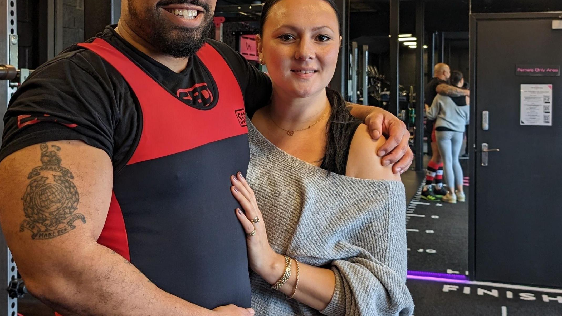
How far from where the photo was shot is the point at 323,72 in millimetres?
1485

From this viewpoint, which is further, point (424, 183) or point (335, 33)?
point (424, 183)

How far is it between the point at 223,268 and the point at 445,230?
5775mm

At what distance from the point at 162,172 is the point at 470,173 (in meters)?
4.28

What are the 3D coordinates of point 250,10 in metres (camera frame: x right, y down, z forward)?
(-0.27, -1.28, 5.93)

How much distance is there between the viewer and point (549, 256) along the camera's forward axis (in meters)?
5.08

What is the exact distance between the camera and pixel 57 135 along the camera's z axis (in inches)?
40.5

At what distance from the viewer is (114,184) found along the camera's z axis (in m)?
1.14

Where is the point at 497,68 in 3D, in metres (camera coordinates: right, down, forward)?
(1.54, -0.64, 5.10)

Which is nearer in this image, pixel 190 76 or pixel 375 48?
pixel 190 76

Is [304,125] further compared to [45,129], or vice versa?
[304,125]

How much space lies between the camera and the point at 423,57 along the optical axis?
6.55 m

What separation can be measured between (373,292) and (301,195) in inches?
9.5

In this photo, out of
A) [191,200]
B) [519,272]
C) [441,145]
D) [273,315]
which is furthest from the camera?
[441,145]

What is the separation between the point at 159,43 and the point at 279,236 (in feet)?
1.57

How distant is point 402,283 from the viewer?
1.46 m

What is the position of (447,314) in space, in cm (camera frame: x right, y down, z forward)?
(104, 98, 451)

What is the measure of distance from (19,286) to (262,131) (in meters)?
2.02

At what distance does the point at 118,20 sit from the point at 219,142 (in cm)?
63

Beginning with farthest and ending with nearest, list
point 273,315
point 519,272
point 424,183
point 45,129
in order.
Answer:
1. point 424,183
2. point 519,272
3. point 273,315
4. point 45,129

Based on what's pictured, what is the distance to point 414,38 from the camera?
6.47 metres

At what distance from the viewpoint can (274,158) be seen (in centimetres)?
150

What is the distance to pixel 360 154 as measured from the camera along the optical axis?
150 centimetres
